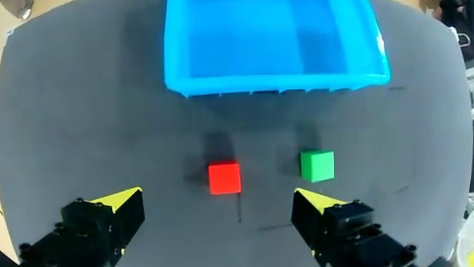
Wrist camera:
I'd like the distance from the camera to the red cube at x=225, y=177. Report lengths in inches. Depth: 7.7 inches.
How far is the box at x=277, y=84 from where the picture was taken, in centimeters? Estimated at 17.1 centimeters.
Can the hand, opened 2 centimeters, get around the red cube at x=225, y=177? no
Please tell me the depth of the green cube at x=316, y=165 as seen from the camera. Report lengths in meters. It's 0.194 meters away.
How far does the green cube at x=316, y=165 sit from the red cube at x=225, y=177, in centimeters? About 9.6 centimeters apart.
